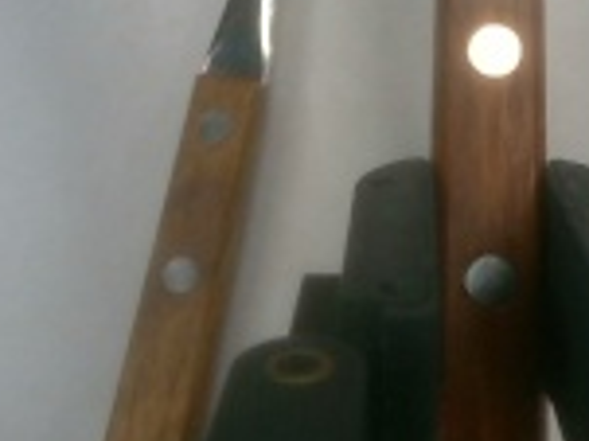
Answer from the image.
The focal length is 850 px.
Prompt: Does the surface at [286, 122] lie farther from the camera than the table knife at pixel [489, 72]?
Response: Yes.

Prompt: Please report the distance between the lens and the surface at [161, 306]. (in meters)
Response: The surface at [161, 306] has a depth from the camera of 0.154 m.

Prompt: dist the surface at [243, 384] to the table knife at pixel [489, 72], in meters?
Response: The surface at [243, 384] and the table knife at pixel [489, 72] sit about 0.044 m from each other.

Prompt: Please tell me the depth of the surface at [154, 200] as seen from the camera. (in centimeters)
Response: The surface at [154, 200] appears at a camera distance of 16.8 cm.

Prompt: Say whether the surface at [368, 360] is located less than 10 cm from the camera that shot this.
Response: Yes.

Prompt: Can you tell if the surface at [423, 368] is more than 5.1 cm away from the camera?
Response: Yes.

